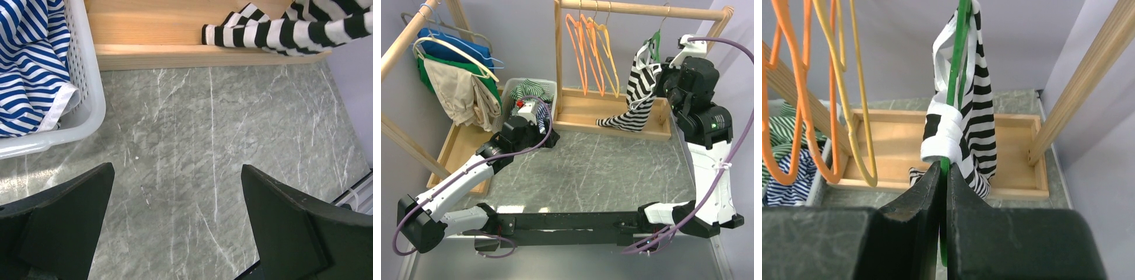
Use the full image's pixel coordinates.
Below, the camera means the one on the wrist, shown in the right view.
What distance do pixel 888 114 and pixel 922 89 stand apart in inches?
5.55

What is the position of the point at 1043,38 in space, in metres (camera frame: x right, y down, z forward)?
(0.239, -0.266, 0.600)

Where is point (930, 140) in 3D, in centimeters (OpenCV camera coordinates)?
(-1.3, 0.1, 13.5)

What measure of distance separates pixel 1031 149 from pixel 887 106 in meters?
0.473

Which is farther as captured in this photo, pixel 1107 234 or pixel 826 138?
pixel 826 138

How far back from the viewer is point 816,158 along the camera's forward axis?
0.816 feet

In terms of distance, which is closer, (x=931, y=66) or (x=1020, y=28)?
(x=1020, y=28)

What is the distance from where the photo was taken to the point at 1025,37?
0.594 meters

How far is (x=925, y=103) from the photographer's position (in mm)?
764

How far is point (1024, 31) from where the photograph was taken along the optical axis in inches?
22.66

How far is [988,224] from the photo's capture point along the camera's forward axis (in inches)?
1.28

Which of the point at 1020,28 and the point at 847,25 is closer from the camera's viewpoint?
the point at 847,25

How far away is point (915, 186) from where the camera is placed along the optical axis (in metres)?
0.100

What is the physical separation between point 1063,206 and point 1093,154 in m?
0.162

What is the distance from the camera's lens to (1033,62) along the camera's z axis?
2.216 feet

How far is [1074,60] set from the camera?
58.2 centimetres

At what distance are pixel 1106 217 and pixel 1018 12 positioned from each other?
499 millimetres
